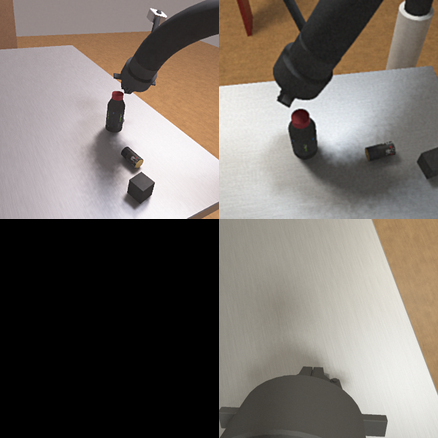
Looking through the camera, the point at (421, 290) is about 1179 millimeters away.
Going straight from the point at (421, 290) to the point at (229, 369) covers 1192 millimeters.
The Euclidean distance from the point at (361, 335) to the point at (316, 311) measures 78 millimeters.
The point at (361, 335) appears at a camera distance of 272 millimeters.
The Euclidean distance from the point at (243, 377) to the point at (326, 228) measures 275 millimeters.
